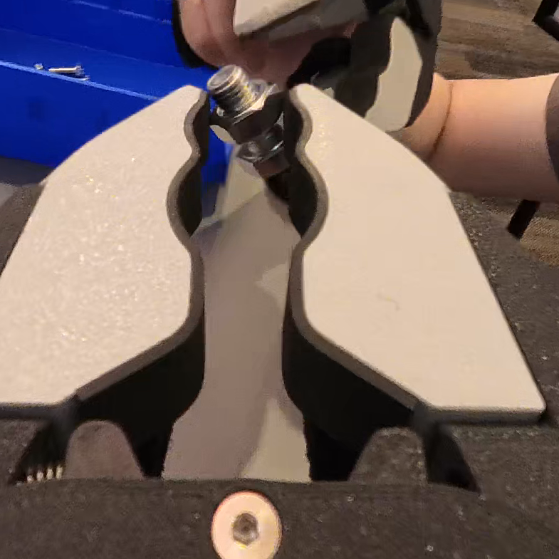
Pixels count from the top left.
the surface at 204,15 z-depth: 22.2 cm.
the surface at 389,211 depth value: 9.2 cm.
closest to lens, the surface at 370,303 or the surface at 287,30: The surface at 370,303.
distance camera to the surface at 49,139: 42.4 cm.
